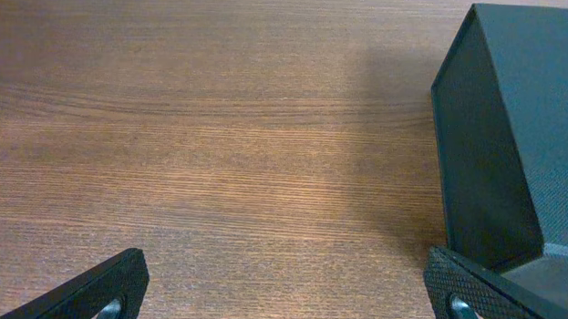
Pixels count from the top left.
<question>Can you estimate how far point column 448, row 15 is from point column 78, row 138? [cm]</question>
<answer>41.6 cm</answer>
<question>Can you estimate how far point column 105, row 198 is from point column 495, row 77? [cm]</question>
<answer>27.9 cm</answer>
<question>Can you estimate how far point column 97, row 16 is from point column 44, row 249? [cm]</question>
<answer>29.9 cm</answer>
<question>Estimate depth: point column 318, row 258. [cm]</question>
<answer>19.9 cm</answer>
